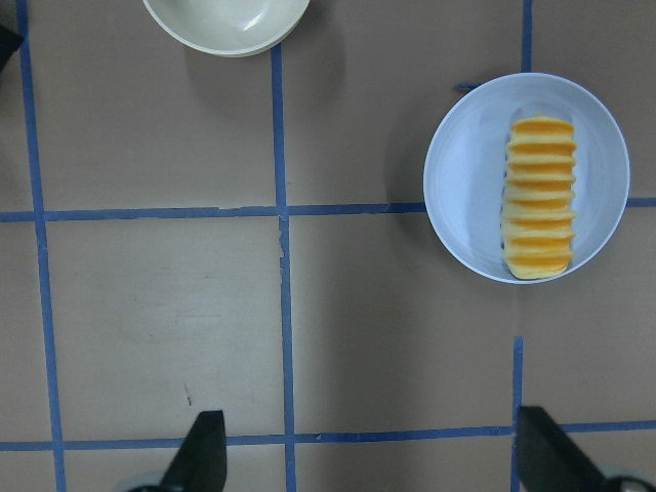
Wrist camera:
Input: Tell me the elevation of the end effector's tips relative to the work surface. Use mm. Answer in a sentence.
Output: The fingertips are 324 mm off the work surface.
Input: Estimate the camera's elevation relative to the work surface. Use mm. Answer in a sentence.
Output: The camera is 477 mm above the work surface.
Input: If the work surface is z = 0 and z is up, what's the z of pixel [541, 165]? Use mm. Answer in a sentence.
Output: Measured up from the work surface, pixel [541, 165] is at 45 mm.
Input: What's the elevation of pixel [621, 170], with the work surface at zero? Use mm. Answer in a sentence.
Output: Relative to the work surface, the height of pixel [621, 170] is 21 mm.
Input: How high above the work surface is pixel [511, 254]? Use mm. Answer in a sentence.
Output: Measured up from the work surface, pixel [511, 254] is at 32 mm.
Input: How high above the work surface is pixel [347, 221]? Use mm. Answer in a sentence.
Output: Pixel [347, 221] is 0 mm above the work surface.
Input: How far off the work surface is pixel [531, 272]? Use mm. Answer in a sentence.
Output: Pixel [531, 272] is 41 mm above the work surface.
